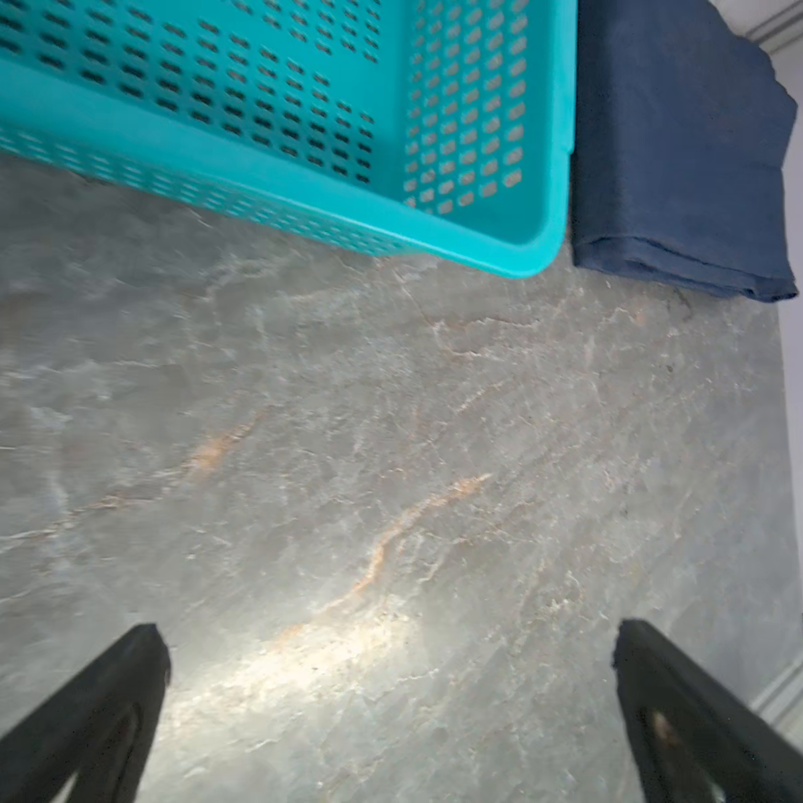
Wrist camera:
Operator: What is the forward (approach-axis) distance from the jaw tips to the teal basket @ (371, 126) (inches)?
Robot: 9.7in more.
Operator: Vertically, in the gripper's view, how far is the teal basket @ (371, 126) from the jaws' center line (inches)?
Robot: Nudge it 4.0in up.
